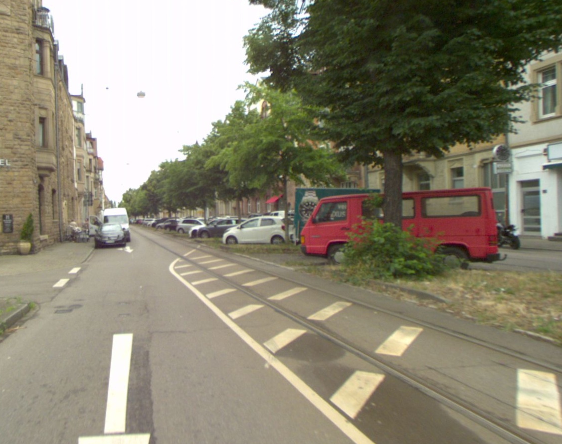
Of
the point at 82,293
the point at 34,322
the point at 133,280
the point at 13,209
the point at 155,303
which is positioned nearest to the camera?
the point at 34,322

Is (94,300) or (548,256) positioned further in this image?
(548,256)

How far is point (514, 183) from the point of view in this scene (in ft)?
80.2

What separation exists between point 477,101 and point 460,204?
240 cm

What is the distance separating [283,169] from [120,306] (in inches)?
480

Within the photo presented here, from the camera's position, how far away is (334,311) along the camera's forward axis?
8168 mm

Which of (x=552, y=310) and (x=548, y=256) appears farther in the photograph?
(x=548, y=256)

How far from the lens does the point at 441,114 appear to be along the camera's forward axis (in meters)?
10.5

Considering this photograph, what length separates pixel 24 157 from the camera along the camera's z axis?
18.2m

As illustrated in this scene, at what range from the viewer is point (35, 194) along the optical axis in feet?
62.0

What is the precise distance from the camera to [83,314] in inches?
300

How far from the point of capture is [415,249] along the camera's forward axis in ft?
32.8

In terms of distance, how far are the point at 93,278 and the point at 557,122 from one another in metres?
20.0

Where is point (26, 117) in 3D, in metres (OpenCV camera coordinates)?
(-11.53, -4.79, 18.33)

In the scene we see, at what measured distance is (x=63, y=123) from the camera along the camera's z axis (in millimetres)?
29963

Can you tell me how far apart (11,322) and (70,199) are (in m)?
29.8

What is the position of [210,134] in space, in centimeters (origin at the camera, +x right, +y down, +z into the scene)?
(-448, -526, 2711)

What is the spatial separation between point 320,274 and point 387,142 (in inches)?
135

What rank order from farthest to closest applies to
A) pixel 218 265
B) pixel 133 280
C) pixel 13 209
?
pixel 13 209
pixel 218 265
pixel 133 280

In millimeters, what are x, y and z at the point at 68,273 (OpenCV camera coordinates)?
(-6958, 1693, 13573)

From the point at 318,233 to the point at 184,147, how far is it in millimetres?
25258

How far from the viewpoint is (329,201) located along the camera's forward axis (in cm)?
1276
